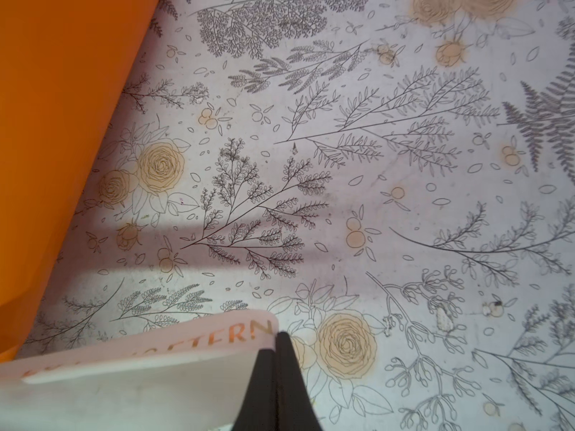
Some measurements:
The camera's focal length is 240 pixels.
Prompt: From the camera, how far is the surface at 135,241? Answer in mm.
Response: 180 mm

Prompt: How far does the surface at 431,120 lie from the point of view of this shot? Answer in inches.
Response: 7.0 in

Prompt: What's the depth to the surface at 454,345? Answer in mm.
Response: 159 mm

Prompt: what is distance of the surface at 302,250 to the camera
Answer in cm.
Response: 17.2 cm

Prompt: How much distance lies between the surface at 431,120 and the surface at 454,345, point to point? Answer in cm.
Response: 14.2 cm

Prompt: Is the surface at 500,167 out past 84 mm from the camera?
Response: yes

